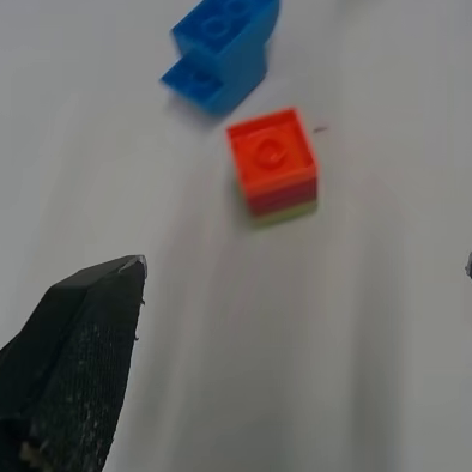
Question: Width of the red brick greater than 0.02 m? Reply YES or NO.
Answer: YES.

